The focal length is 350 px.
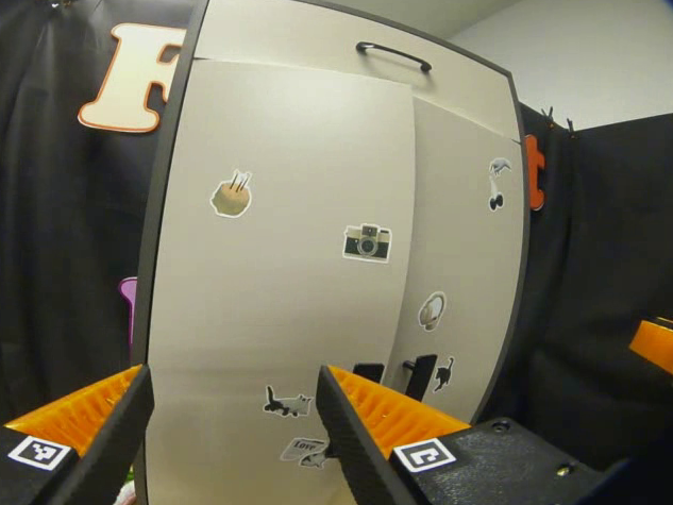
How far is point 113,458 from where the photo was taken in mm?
74

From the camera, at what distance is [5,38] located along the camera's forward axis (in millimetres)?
310

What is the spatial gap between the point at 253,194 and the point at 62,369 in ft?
2.240

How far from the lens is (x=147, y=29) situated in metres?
0.561

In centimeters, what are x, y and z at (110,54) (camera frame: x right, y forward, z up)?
(-49.7, 53.4, 53.2)

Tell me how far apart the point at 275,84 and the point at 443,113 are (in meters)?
0.261

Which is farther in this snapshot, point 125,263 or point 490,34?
point 490,34

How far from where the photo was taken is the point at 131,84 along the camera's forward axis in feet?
1.822

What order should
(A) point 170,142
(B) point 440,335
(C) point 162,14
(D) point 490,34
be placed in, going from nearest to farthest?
(A) point 170,142, (B) point 440,335, (C) point 162,14, (D) point 490,34

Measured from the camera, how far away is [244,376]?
1.082 ft

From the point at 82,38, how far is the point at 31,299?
74.5 cm

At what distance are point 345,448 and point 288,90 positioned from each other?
36.6 centimetres

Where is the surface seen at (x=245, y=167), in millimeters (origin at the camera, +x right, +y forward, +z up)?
(-90, 323, 98)

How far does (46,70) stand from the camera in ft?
1.528

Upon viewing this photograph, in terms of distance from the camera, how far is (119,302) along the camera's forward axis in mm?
604

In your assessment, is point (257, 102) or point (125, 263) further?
point (125, 263)

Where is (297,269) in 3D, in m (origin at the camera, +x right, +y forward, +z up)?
(-0.039, 0.339, -0.019)

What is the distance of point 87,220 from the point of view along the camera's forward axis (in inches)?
22.08

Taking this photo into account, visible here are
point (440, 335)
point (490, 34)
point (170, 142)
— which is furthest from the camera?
point (490, 34)

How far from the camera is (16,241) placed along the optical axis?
465 mm

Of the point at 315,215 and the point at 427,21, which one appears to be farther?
the point at 427,21

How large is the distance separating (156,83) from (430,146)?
0.591 m

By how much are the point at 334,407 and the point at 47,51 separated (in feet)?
3.229
